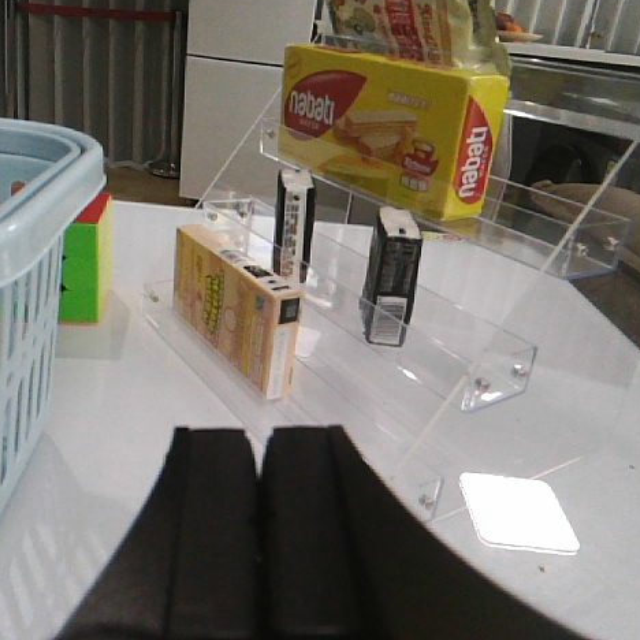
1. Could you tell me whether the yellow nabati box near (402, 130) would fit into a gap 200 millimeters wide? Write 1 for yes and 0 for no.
1
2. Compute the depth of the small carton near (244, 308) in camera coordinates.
482 millimeters
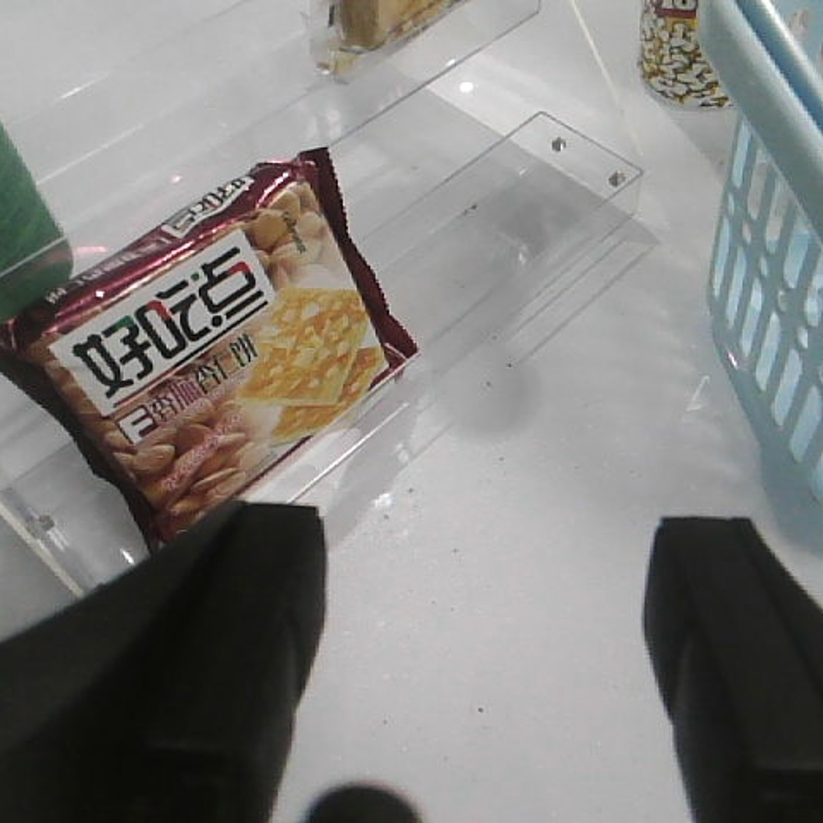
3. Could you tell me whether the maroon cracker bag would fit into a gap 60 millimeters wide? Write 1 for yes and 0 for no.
0
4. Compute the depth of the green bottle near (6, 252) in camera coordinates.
298 millimeters
